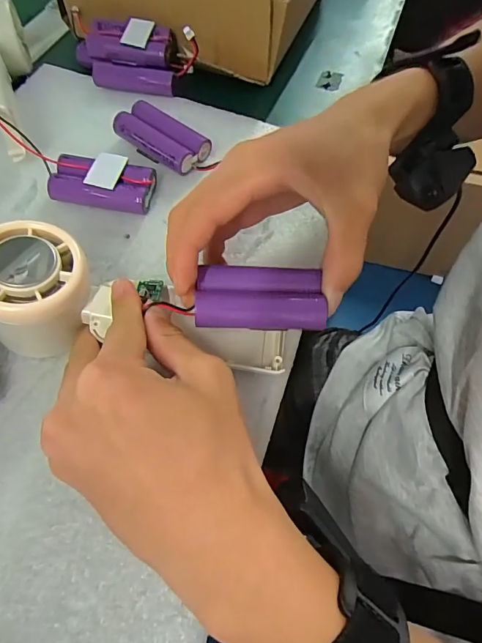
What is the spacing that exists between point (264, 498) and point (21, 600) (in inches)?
4.67

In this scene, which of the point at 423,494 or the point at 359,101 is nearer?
the point at 359,101

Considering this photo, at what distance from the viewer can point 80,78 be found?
35.4 centimetres

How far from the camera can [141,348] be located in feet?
0.59

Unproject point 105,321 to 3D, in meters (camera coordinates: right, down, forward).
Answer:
(-0.072, 0.000, 0.221)

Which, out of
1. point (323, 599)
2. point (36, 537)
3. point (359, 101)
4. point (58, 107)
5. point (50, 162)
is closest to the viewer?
point (323, 599)

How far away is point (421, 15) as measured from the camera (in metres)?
1.01

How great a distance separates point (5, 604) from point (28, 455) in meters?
0.06

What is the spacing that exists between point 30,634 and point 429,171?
12.60 inches

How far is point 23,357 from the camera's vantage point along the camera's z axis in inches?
9.20

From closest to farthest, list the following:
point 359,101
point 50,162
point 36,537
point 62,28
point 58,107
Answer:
point 36,537
point 359,101
point 50,162
point 58,107
point 62,28

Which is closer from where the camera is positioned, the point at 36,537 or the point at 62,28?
the point at 36,537

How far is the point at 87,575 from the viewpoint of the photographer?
0.615 ft

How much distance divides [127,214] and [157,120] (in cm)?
7.9

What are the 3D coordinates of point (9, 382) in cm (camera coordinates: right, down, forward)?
(-12.7, 3.4, 22.8)

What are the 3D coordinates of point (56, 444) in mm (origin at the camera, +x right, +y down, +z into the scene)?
(-67, 45, 152)

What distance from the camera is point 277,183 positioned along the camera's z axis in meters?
0.19

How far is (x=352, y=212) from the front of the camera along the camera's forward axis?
20.0cm

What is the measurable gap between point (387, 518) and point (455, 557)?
0.06 metres

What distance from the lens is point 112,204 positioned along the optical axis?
0.922ft

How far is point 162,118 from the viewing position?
307mm

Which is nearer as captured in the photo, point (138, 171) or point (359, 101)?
point (359, 101)

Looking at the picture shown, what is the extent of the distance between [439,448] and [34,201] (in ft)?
1.10
